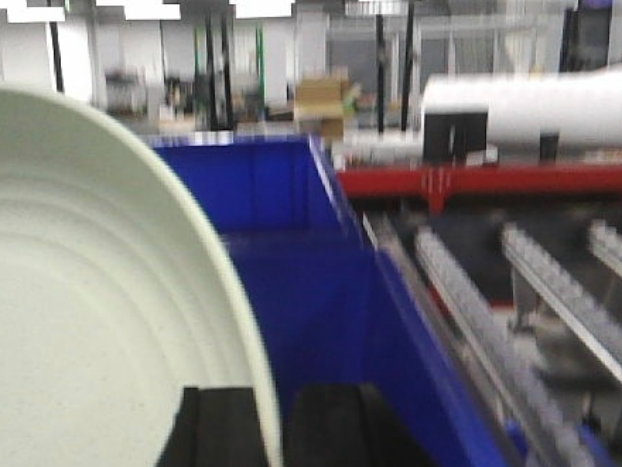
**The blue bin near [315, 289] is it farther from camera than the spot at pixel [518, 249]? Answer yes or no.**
no

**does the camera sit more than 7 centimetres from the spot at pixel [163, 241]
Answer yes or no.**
yes

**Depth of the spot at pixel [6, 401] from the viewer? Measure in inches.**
The depth is 7.3 inches.

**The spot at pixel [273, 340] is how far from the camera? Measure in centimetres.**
The depth is 70.8 centimetres.

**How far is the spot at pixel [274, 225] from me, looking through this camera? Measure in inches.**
43.9 inches, roughly.

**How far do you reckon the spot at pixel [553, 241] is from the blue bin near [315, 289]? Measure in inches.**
28.4 inches

